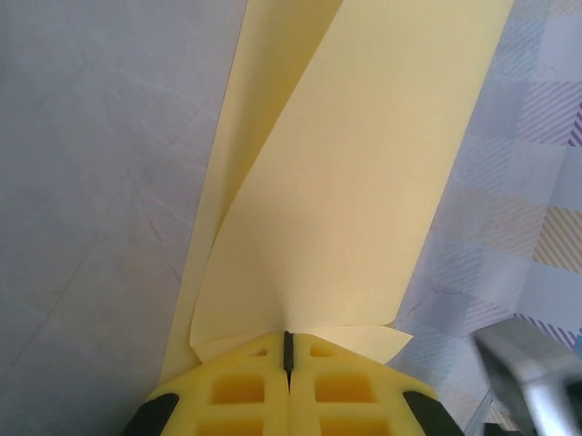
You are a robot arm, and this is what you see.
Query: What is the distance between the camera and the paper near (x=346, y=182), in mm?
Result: About 94 mm
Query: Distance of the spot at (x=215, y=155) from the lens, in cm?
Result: About 6.4 cm
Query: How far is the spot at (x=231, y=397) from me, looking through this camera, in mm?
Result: About 71 mm
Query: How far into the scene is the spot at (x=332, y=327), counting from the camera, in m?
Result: About 0.110 m
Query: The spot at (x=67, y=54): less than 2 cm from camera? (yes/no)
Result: No
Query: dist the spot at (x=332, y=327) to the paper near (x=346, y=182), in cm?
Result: About 4.6 cm
